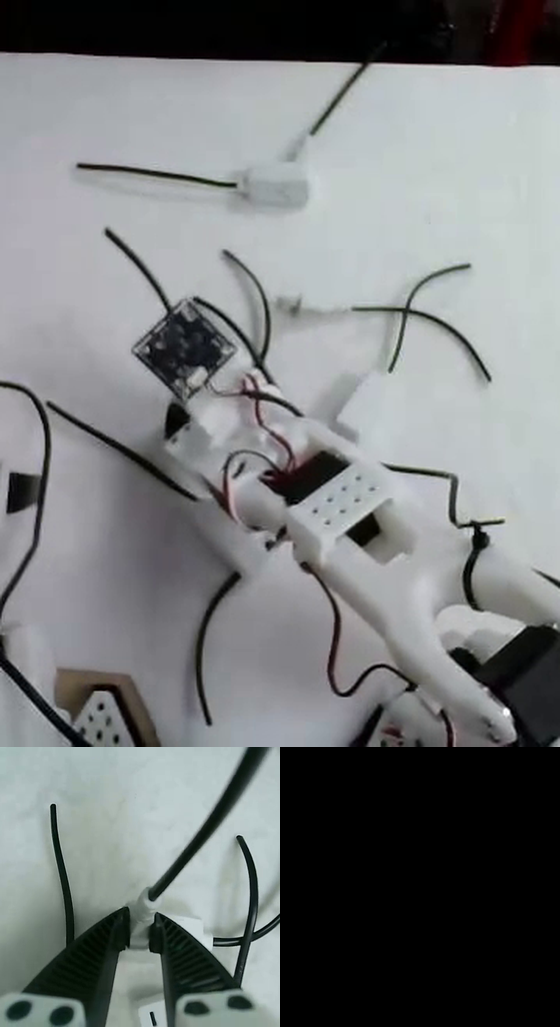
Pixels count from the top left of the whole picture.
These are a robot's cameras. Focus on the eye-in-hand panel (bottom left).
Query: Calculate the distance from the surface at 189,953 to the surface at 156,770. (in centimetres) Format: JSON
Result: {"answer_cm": 13.1}
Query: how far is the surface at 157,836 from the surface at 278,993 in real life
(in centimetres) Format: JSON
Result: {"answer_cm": 12.1}
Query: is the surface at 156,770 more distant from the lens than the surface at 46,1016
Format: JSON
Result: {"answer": true}
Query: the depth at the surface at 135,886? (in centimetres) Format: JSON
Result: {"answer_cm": 16.3}
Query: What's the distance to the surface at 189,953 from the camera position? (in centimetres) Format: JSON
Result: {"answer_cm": 10.2}
